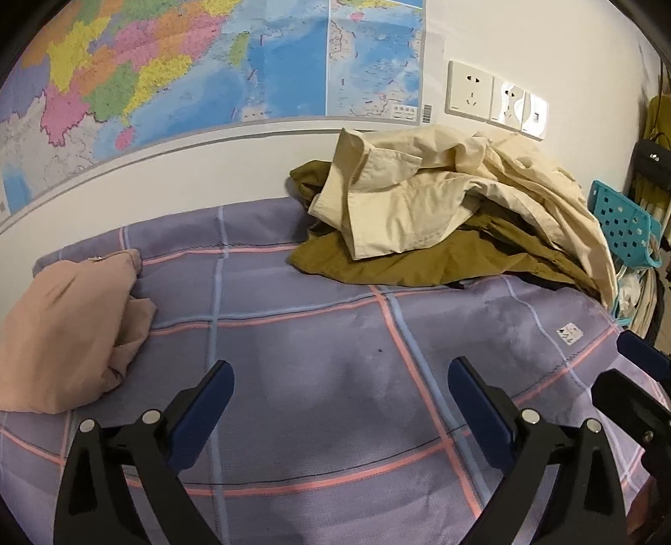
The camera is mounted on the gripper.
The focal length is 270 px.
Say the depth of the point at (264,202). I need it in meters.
0.337

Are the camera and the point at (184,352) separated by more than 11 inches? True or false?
false

